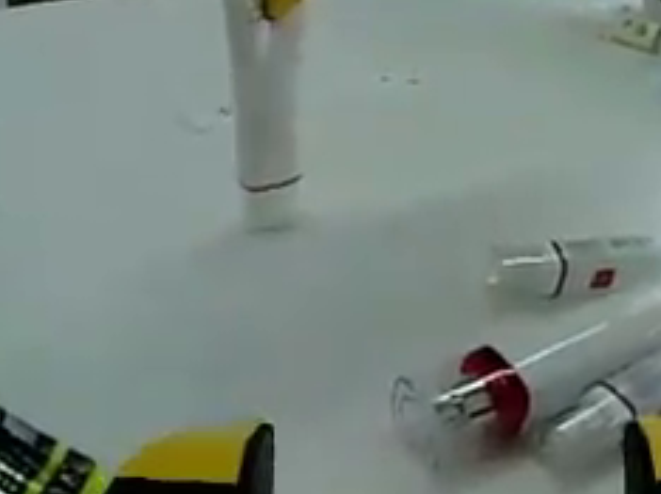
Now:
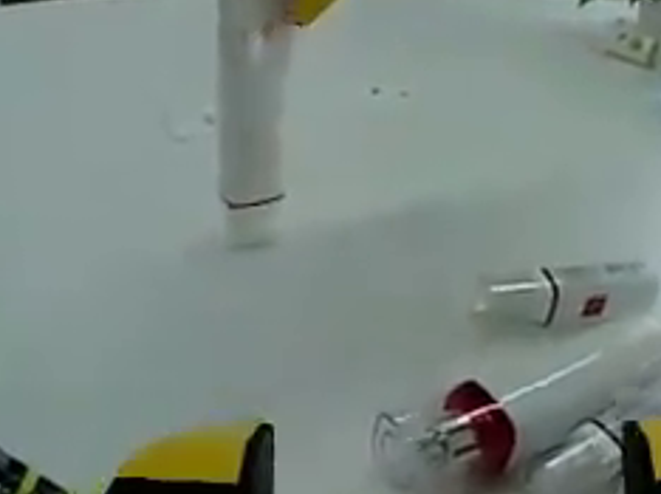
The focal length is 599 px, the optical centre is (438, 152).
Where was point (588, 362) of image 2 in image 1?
[597, 331]
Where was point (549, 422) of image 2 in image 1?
[561, 386]
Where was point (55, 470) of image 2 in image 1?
[81, 444]
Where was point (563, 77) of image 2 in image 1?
[569, 64]
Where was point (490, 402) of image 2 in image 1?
[504, 366]
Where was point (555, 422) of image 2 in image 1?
[567, 386]
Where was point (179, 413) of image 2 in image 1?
[203, 387]
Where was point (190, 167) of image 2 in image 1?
[206, 156]
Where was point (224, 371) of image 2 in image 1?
[246, 346]
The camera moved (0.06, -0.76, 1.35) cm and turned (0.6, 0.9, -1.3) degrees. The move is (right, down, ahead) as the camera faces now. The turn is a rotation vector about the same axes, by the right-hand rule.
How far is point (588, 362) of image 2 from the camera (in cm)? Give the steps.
Match in image 1: (597, 331)
Lens distortion: too large to triangulate
Estimated depth ≈ 28.2 cm
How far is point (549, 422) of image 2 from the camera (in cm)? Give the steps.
Match in image 1: (561, 386)
Lens distortion: too large to triangulate
Estimated depth ≈ 24.8 cm
